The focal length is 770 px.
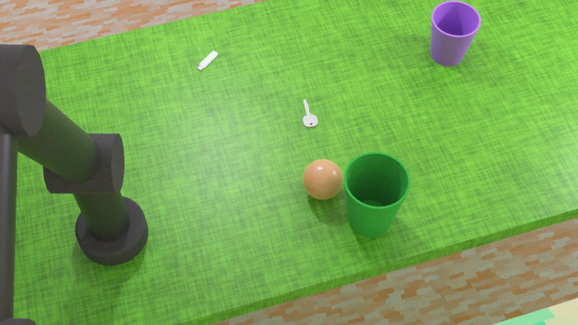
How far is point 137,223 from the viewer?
1043 millimetres

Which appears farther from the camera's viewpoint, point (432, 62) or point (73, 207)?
point (432, 62)

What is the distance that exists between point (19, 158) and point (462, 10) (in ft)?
2.331

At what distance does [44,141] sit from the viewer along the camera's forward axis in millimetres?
702

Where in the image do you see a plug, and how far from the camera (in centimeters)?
(207,60), 123.6 centimeters

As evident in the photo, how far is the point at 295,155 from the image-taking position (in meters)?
1.145

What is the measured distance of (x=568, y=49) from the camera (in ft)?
4.126

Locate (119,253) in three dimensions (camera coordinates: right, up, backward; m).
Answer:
(-0.224, -0.121, -1.022)

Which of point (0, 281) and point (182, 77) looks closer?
point (0, 281)

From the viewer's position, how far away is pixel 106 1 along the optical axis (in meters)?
2.198

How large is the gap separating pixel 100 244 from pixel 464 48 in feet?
2.031

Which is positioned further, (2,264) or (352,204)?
(352,204)

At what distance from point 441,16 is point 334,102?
219 millimetres

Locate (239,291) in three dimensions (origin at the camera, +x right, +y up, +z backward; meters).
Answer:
(-0.066, -0.172, -1.028)

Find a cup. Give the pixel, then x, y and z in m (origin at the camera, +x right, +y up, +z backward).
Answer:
(455, 24), at (0.265, 0.219, -1.233)

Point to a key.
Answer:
(309,117)

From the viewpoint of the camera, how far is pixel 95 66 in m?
1.235

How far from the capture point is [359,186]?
1.068m

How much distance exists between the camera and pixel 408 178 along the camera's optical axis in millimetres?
1001

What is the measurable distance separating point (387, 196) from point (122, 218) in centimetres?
36.0
